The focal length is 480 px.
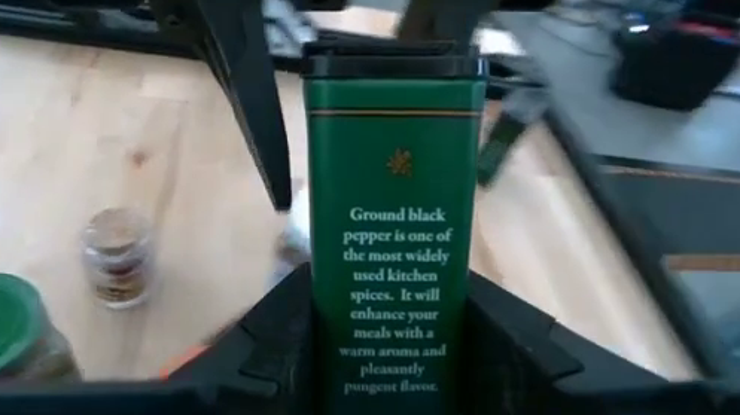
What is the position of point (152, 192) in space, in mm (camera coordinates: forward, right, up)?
(363, -169, 12)

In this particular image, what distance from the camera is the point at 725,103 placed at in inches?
111.41

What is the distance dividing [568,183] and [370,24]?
0.32m

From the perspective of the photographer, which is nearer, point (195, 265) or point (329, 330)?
point (329, 330)

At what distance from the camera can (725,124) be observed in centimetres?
263.9

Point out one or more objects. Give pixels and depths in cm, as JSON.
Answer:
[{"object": "dark green pepper tin", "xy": [395, 238], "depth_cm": 8.1}]

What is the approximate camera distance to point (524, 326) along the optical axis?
77 mm

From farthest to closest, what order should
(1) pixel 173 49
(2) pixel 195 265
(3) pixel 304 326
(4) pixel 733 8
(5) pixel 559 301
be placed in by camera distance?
(4) pixel 733 8
(1) pixel 173 49
(5) pixel 559 301
(2) pixel 195 265
(3) pixel 304 326

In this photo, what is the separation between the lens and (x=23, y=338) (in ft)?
0.56

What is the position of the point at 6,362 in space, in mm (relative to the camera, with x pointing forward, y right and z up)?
(163, -130, -56)

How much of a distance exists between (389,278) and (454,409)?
2.9cm

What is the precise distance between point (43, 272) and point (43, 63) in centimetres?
23.9

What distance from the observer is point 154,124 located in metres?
0.41

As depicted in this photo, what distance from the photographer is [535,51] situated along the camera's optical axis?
8.762ft

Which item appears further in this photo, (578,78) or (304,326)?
(578,78)

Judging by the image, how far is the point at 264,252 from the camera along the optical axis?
1.168ft

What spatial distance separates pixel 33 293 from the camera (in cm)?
18.1

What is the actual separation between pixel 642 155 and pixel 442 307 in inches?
96.13
